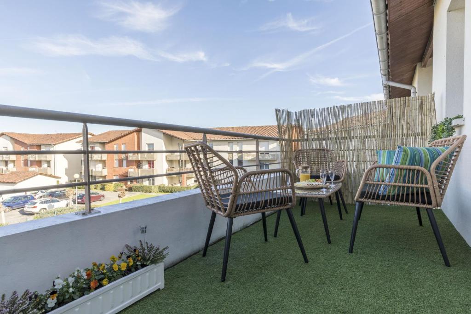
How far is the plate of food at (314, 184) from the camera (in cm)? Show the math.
Endpoints: (294, 186), (329, 183)
True size ≈ 34.4 cm
Apparent size = √((329 − 294)² + (186 − 183)²) = 35 px
Focal length ≈ 250 px
Distance = focal length × true size ÷ apparent size = 250 × 34.4 ÷ 35 = 245.7 cm
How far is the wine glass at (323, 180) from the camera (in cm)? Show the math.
Endpoints: (323, 169), (323, 191)
True size ≈ 23.4 cm
Apparent size = 191 − 169 = 22 px
Distance = focal length × true size ÷ apparent size = 250 × 23.4 ÷ 22 = 265.9 cm
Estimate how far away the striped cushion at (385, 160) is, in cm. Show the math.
Endpoints: (386, 149), (384, 181)
True size ≈ 29.6 cm
Apparent size = √((386 − 384)² + (181 − 149)²) = 32 px
Distance = focal length × true size ÷ apparent size = 250 × 29.6 ÷ 32 = 231.2 cm
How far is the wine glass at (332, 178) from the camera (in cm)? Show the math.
Endpoints: (331, 170), (332, 187)
True size ≈ 18.9 cm
Apparent size = √((332 − 331)² + (187 − 170)²) = 17 px
Distance = focal length × true size ÷ apparent size = 250 × 18.9 ÷ 17 = 277.9 cm
